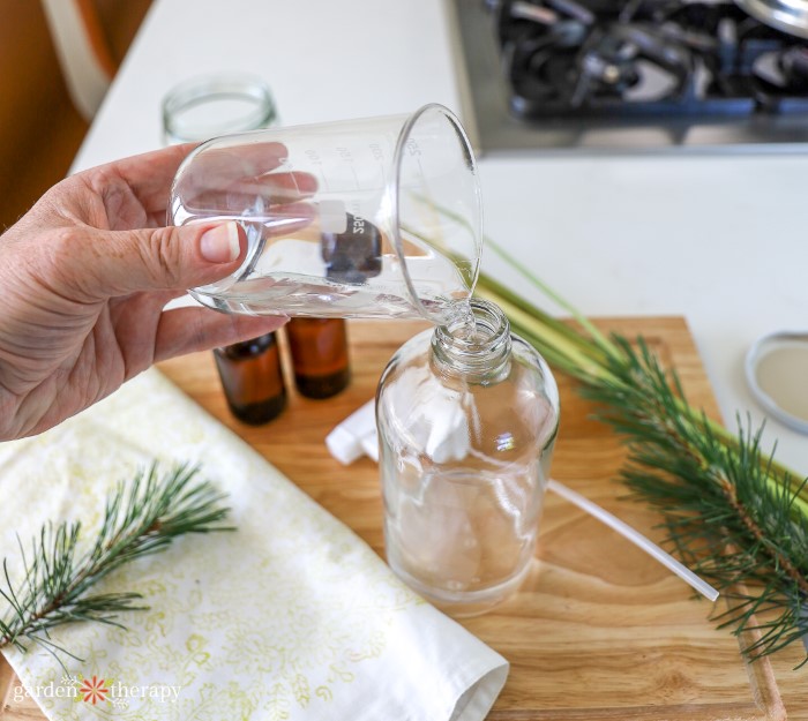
Q: For a two-finger grasp, how wide is the glass measuring cup? No need to be exact.
A: 6 cm
Q: For a two-finger grasp, how wide is the clear glass bottle near column 464, row 458?
(1) 10 cm
(2) 6 cm
A: (2) 6 cm
Q: I'm curious how long the glass measuring cup is.
(1) 7 cm
(2) 10 cm
(3) 4 cm
(4) 3 cm
A: (2) 10 cm
Q: What's the distance from my viewpoint to the dark brown glass bottle near column 253, row 378?
(1) 103 cm
(2) 51 cm
A: (2) 51 cm
